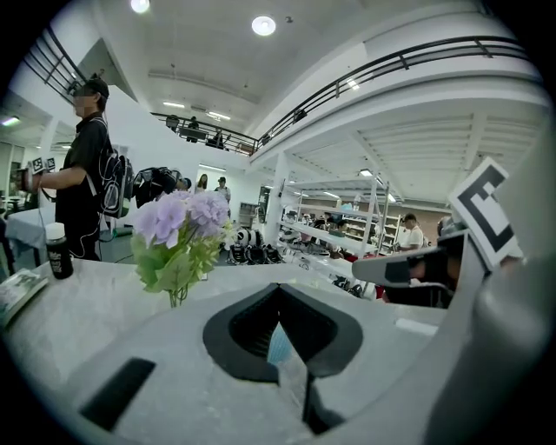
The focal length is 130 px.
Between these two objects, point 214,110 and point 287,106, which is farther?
point 214,110

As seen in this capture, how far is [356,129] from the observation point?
158.7 centimetres

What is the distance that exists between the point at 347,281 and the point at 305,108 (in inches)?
148.29

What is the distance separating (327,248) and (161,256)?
99.57 inches

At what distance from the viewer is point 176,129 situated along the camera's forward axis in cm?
337.2

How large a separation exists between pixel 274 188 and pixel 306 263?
1785 millimetres

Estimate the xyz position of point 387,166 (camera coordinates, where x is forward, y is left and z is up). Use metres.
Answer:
(2.769, -2.905, 1.410)

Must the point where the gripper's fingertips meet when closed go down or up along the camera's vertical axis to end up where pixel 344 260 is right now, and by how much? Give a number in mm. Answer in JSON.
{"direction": "down", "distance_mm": 654}

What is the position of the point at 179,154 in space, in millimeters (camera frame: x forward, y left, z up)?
(2553, 2420, 1583)

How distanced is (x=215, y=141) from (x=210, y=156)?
66.9 centimetres

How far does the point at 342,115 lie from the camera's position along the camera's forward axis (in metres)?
1.523

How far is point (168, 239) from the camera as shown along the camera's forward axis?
103mm

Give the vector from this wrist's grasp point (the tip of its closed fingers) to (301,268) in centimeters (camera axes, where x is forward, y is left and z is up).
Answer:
(56.5, -11.1, -21.5)

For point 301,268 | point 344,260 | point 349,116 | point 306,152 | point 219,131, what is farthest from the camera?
point 219,131

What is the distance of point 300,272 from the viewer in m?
0.630

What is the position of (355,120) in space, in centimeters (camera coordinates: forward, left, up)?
(138.2, -104.4, 134.6)

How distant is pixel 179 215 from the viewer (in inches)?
4.39

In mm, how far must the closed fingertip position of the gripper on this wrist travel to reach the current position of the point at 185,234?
113

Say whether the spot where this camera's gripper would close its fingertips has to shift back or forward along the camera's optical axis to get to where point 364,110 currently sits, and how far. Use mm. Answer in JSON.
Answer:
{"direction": "forward", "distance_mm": 1133}

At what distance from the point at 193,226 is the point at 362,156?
363.9 cm

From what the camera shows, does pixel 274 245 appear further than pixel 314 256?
Yes

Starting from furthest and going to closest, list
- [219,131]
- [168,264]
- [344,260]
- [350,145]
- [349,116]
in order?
[219,131], [350,145], [344,260], [349,116], [168,264]

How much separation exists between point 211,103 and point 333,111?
527.0 cm

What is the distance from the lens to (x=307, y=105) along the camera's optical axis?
8.464 feet

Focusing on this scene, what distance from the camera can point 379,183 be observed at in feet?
4.675

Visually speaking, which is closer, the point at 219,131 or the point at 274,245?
the point at 274,245

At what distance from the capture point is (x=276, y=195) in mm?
2974
